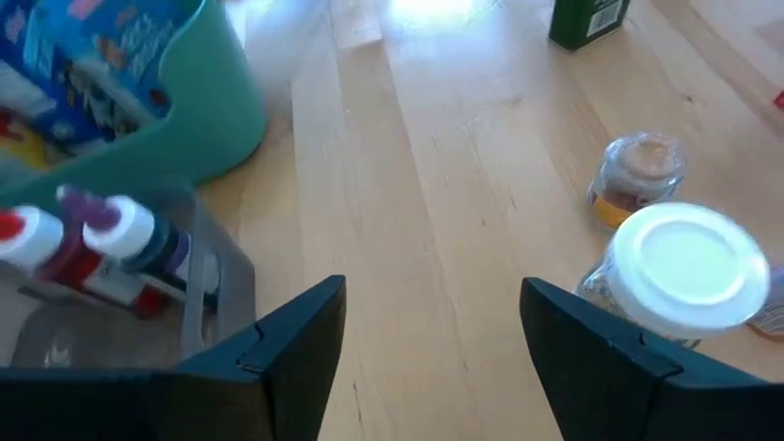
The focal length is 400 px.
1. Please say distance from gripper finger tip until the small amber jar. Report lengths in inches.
6.2
